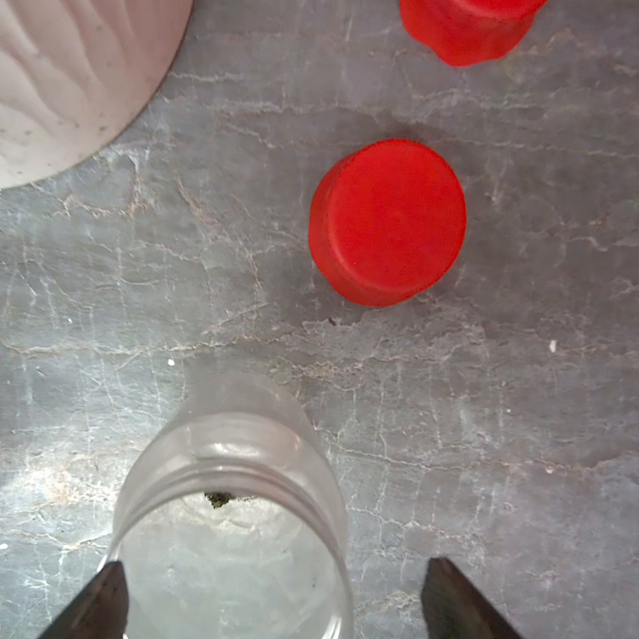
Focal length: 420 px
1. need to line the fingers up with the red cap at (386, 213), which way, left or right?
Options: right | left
right
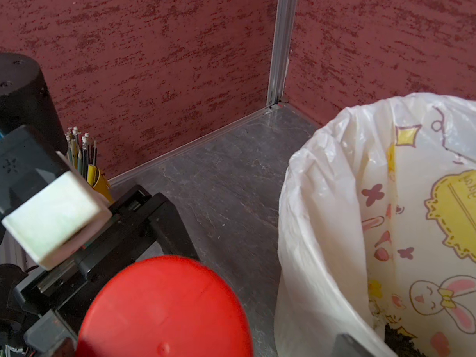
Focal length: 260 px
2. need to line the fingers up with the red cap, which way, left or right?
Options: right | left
left
